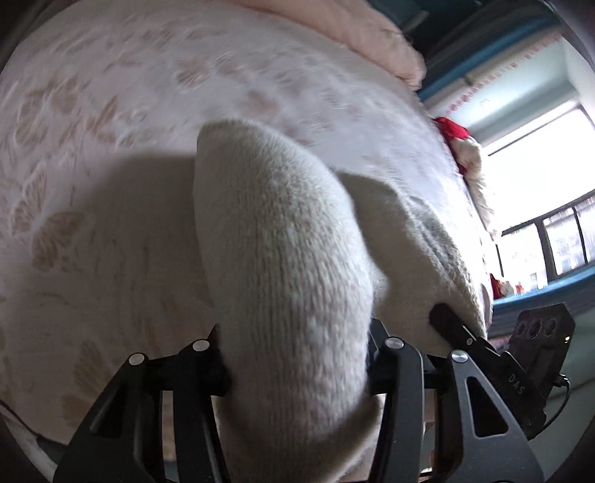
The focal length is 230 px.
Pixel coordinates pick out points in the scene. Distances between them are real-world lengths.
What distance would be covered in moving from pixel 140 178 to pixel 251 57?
33.8cm

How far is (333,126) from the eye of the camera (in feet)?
1.223

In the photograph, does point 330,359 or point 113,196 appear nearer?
point 330,359

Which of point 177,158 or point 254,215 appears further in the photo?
point 177,158

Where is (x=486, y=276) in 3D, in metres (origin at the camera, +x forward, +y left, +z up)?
(0.687, -0.768, -0.141)

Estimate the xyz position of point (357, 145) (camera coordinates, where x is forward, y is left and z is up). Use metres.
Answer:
(0.395, -0.115, 0.184)

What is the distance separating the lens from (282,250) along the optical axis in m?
0.079

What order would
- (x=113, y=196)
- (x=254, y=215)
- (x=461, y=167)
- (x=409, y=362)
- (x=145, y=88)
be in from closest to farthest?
1. (x=409, y=362)
2. (x=254, y=215)
3. (x=113, y=196)
4. (x=145, y=88)
5. (x=461, y=167)

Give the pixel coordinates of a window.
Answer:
[550,207]

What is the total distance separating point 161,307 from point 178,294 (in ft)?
0.060

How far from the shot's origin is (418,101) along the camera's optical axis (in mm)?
1010

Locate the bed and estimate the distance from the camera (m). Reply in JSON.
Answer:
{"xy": [111, 230], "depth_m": 0.147}

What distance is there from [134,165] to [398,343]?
0.819 feet

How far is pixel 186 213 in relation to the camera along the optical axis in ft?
0.626

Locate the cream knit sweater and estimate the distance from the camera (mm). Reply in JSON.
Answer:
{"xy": [290, 282], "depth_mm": 74}

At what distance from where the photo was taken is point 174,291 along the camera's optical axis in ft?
0.542

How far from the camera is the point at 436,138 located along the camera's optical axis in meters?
0.867

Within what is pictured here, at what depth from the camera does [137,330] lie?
138 mm

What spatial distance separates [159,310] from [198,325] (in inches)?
1.36

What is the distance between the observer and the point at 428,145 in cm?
73.0
